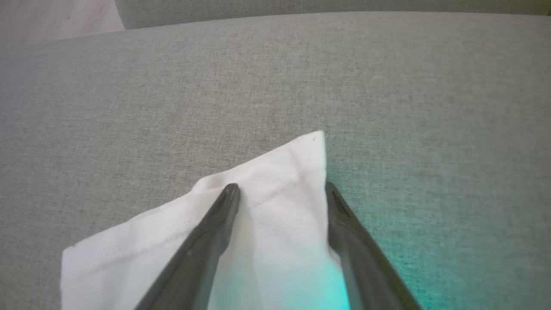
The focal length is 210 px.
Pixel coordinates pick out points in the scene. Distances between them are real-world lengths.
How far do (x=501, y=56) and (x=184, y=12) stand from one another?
328 mm

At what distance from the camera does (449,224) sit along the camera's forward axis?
0.080 meters

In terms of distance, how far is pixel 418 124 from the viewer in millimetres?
97

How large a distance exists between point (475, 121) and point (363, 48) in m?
0.068

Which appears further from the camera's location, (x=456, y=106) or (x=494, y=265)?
(x=456, y=106)

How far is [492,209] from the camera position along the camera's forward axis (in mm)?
80

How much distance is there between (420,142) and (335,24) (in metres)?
0.093

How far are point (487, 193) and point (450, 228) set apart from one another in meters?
0.022

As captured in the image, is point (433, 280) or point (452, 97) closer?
point (433, 280)

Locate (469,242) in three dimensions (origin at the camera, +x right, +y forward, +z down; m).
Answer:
(0.073, 0.078, 0.026)

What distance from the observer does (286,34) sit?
0.134 meters

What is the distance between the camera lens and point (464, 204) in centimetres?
8.2

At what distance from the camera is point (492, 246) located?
0.076m

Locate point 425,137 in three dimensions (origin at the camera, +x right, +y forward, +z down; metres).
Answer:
(0.067, 0.094, -0.016)

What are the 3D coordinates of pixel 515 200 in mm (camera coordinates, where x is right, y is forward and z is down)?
(96, 81, 11)

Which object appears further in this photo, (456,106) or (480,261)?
(456,106)

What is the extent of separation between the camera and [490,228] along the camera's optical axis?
3.08 inches

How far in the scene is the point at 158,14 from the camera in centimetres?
27.7

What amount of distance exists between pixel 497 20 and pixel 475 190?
0.116 meters

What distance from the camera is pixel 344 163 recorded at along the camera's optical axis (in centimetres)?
9.4

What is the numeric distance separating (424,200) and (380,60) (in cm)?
7.9
